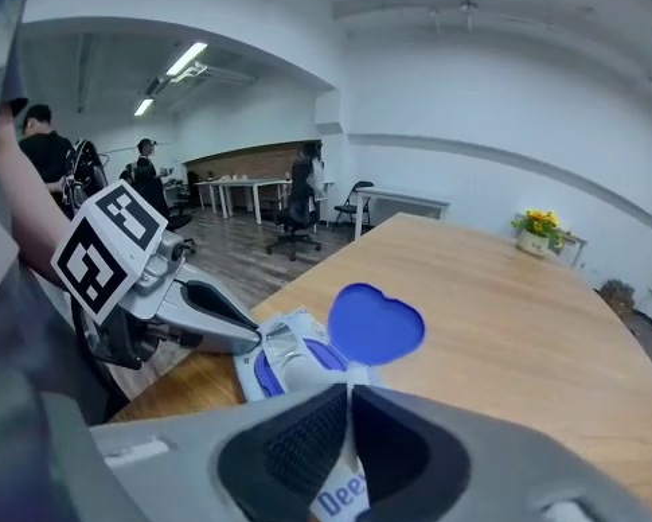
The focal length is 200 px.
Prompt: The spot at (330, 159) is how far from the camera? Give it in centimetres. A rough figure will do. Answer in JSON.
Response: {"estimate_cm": 298}

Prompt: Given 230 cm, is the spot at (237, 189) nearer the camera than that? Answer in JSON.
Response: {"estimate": false}

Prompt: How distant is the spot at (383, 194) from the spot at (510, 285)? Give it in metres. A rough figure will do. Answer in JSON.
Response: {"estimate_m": 1.79}

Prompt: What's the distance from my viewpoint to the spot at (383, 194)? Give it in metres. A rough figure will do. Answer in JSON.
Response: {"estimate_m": 1.97}

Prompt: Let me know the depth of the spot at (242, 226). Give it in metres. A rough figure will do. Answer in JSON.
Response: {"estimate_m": 3.37}

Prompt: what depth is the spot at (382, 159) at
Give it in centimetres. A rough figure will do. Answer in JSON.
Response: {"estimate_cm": 271}

